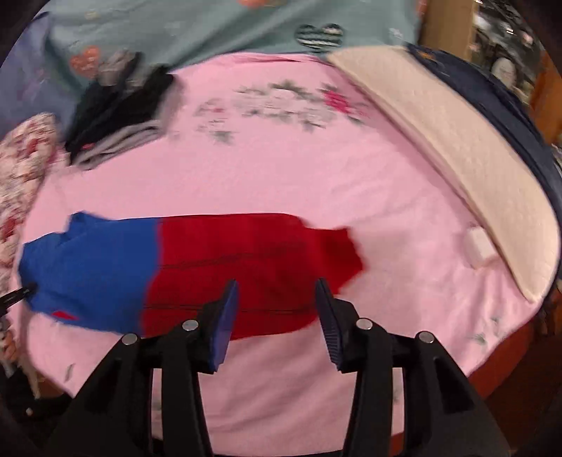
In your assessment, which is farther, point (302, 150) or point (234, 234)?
point (302, 150)

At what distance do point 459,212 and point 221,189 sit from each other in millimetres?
370

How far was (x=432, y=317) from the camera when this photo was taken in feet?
0.583

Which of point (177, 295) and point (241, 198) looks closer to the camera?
point (177, 295)

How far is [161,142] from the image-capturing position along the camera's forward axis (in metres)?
0.350

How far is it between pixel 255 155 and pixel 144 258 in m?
0.215

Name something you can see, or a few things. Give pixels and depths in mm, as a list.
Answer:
- pants (246,267): 210 mm

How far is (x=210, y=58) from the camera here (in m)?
0.443

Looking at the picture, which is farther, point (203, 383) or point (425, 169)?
point (425, 169)

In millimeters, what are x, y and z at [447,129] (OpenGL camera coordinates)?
(294, 175, -260)

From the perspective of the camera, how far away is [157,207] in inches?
10.92

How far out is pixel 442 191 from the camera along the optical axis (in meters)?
0.280

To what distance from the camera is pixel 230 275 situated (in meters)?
0.208

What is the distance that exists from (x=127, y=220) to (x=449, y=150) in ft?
1.699

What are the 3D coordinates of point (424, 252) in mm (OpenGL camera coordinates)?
(183, -28, -227)

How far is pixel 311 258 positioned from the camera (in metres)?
0.206

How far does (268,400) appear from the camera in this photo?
0.146 m

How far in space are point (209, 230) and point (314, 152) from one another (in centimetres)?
19.9
